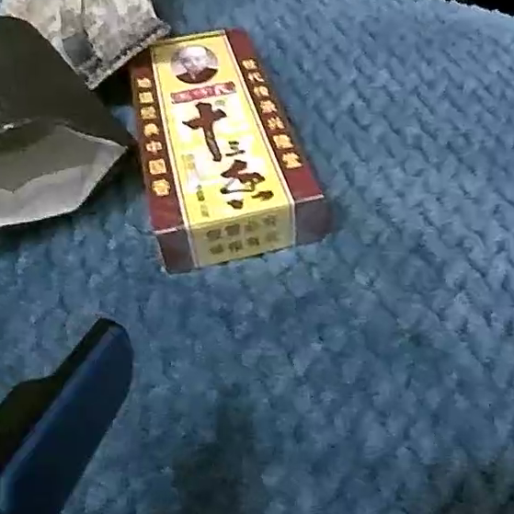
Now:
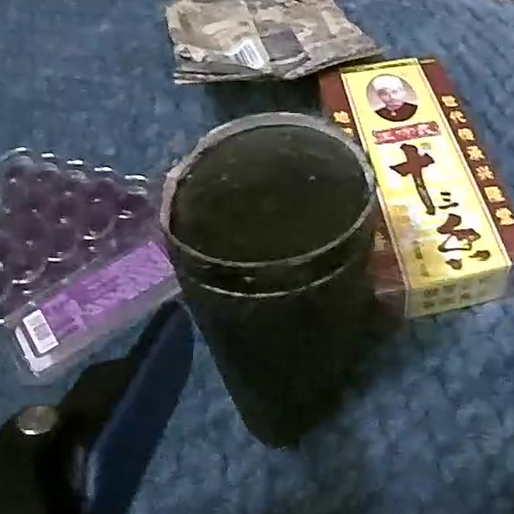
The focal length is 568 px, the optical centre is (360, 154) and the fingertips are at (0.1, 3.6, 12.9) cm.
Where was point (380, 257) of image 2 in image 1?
[162, 201]
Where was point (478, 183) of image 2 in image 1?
[267, 132]
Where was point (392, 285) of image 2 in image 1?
[172, 226]
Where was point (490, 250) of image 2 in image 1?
[273, 190]
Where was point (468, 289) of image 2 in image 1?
[254, 231]
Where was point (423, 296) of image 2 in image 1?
[207, 239]
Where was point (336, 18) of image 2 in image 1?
out of view
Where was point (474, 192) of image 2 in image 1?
[263, 140]
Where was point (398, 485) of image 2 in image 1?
[182, 427]
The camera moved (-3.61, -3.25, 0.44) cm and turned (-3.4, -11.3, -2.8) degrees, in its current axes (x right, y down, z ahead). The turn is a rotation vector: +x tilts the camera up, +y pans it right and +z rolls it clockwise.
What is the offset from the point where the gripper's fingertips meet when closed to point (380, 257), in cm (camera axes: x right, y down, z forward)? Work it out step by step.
Same point in image 1: (162, 201)
Lens distortion: too large to triangulate
Depth by eye ≈ 18.9 cm
Right of the camera = (x - centre x) · depth / focal length = (380 - 360) · 18.9 / 568 = 0.7 cm
Down from the camera = (y - centre y) · depth / focal length = (257 - 154) · 18.9 / 568 = 3.4 cm
From the fingertips = (right, down, depth) - fingertips = (0.7, 3.4, 18.9) - (0.1, 3.6, 12.9) = (0.6, -0.2, 6.0) cm
If I closed now, would that point be between the fingertips? no
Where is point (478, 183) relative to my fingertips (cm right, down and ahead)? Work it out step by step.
Same point in image 1: (267, 132)
Lens distortion: small
With the camera's turn undone = (267, 132) rotated by (3.4, 11.3, 2.8) degrees = (382, 97)
Shift in x = 382 - 478 = -96 px
Pixels from centre = 382 - 360 = 22 px
Depth = (focal length · move right - pixels from centre · move ahead) / shift = (568 · (-3.61) - 22 · 0.44) / (-96) = (-2050.48 - 9.68) / (-96) = -2060.16 / (-96) = 21.5 cm
Right of the camera = (x - centre x) · depth / focal length = (478 - 360) · 21.5 / 568 = 4.5 cm
Down from the camera = (y - centre y) · depth / focal length = (183 - 154) · 21.5 / 568 = 1.1 cm
From the fingertips = (right, down, depth) - fingertips = (4.5, 1.1, 21.5) - (0.1, 3.6, 12.9) = (4.4, -2.5, 8.6) cm
If I closed now, would that point be between the fingertips? no
